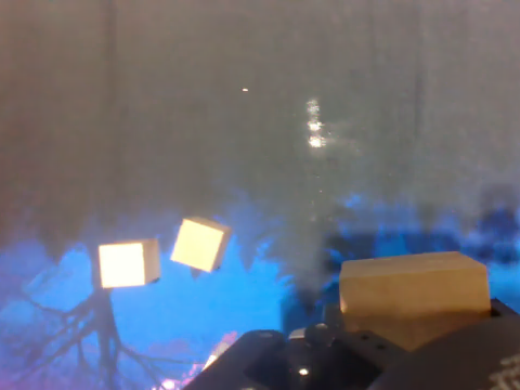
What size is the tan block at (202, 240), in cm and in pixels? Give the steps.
Physical size: about 3.4 cm
Edge pixels: (193, 267), (209, 221)
Apparent size = sqrt((209 - 193)^2 + (267 - 221)^2) = 49 px
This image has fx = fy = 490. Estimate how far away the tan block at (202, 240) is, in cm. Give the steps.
Depth = focal length * physical size / apparent size = 490 * 3.4 / 49 = 34.0 cm
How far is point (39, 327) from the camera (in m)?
0.369
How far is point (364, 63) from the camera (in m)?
0.363
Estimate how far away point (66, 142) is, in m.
0.365
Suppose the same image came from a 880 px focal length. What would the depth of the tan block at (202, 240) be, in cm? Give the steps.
Depth = focal length * physical size / apparent size = 880 * 3.4 / 49 = 61.1 cm
